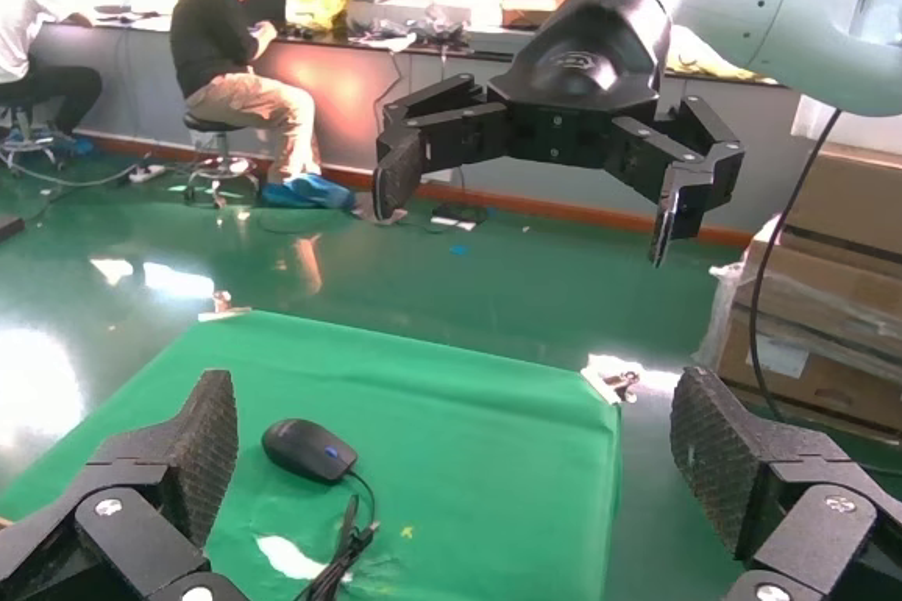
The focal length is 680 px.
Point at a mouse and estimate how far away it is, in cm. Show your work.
Position in the image: (303, 447)
Opposite edges: (267, 430), (348, 470)
Size in the image = sqrt((348 - 267)^2 + (470 - 430)^2) = 90 px
True size ≈ 9.7 cm
Depth = focal length * true size / size in the image = 680 * 9.7 / 90 = 73.3 cm
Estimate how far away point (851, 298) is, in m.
1.772
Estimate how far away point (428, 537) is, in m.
0.649
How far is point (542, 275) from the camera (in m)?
2.808
